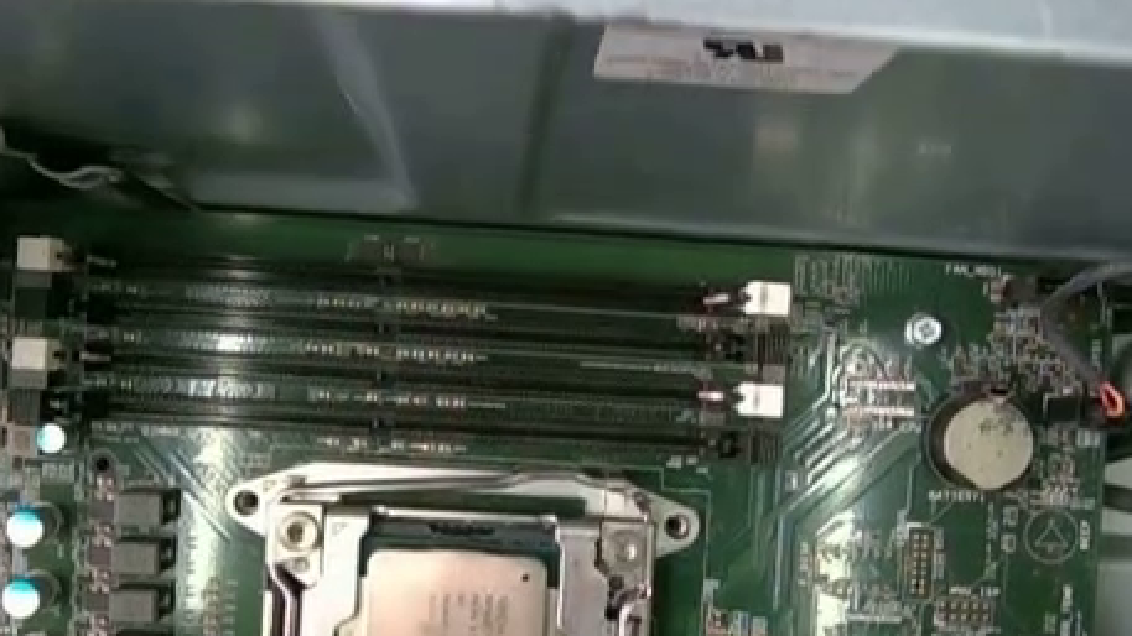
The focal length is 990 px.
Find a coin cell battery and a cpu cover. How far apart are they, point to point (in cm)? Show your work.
Coin cell battery: pixel (987, 436), depth ~ 21.2 cm
Cpu cover: pixel (595, 597), depth ~ 20.8 cm
Offset in the image plane ~ 9.2 cm
Depth offset = 21.2 - 20.8 = 0.4 cm
Total distance = sqrt(offset in the image plane**2 + depth offset**2) = sqrt(9.2**2 + 0.4**2) = 9.2 cm
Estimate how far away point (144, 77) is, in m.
0.138
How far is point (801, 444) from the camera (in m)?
0.217
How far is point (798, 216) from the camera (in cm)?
18.6
